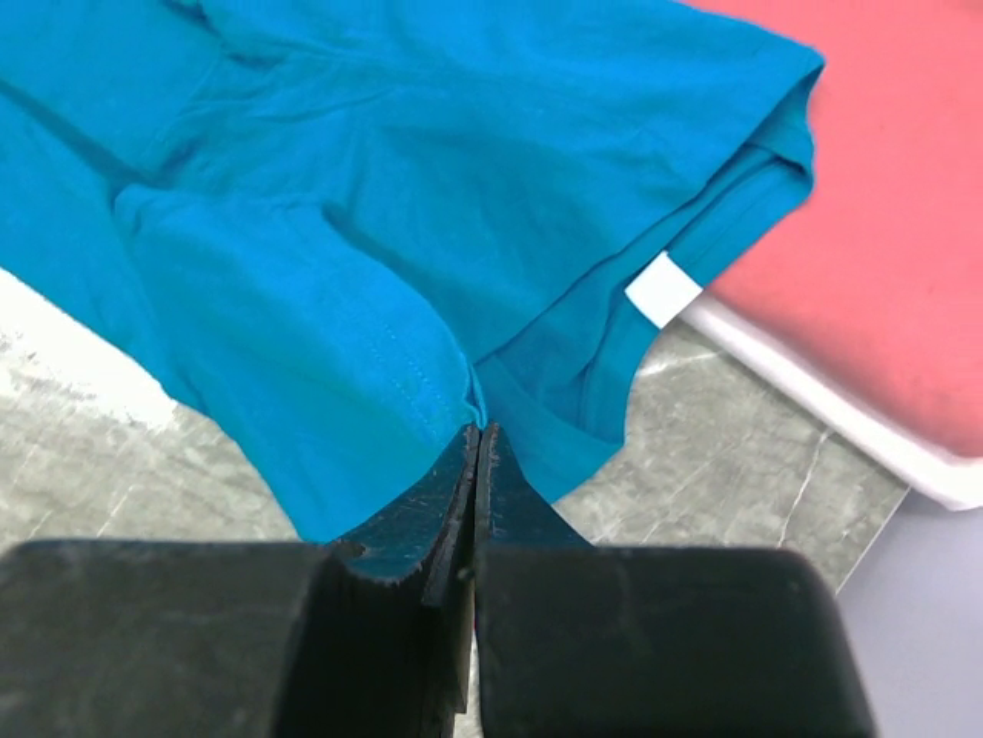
1. What width must the gripper clear to close on the small white neck tag, in mm? Reply in plain English.
roughly 25 mm
2. Report the point-to-point distance between the teal cloth near (363, 223) and the small white neck tag near (664, 288). [mm] Reply in plain English.
Somewhere around 138 mm.
3. How far from the camera would you say the white cloth near (940, 475) is, in mm? Reply in plain English.
Depth: 306 mm.
